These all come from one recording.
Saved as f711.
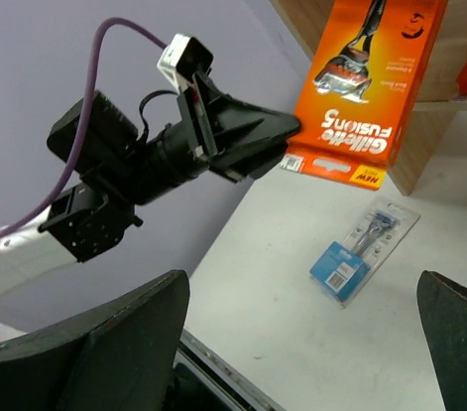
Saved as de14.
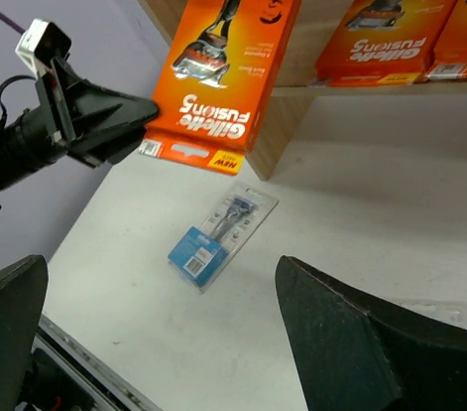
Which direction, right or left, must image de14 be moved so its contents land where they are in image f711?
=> Right.
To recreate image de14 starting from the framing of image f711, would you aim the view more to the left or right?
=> Right.
